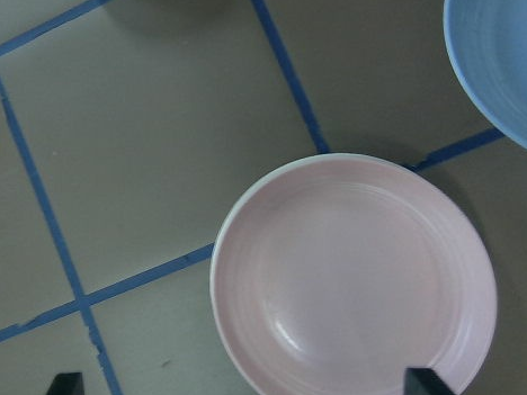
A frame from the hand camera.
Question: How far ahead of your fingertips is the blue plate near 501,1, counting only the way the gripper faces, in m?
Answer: Still 0.26 metres.

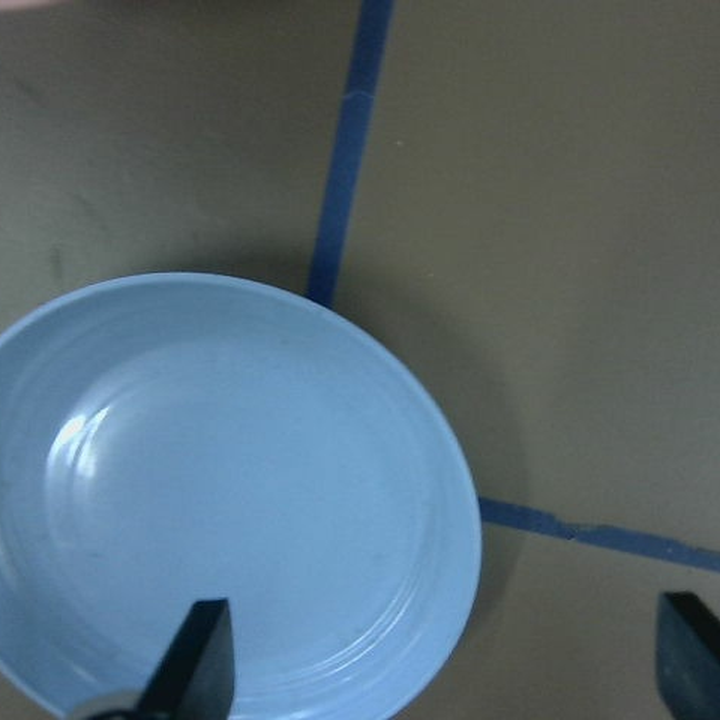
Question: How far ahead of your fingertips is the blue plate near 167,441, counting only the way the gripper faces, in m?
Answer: Still 0.10 metres.

